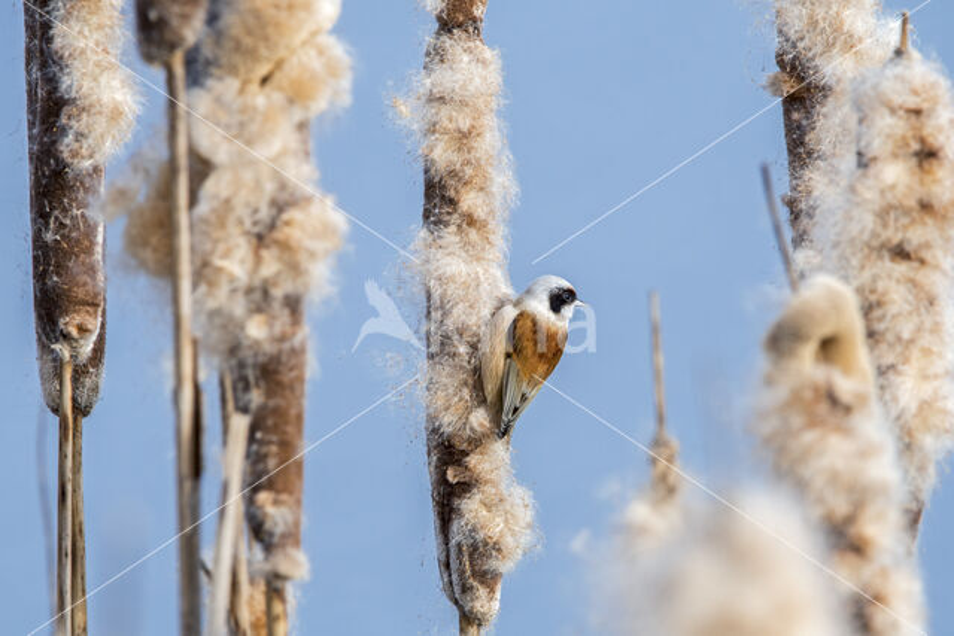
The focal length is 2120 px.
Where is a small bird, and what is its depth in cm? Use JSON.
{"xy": [525, 347], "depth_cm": 120.3}
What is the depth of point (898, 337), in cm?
96.4
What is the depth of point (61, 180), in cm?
112.5
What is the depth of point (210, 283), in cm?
83.8
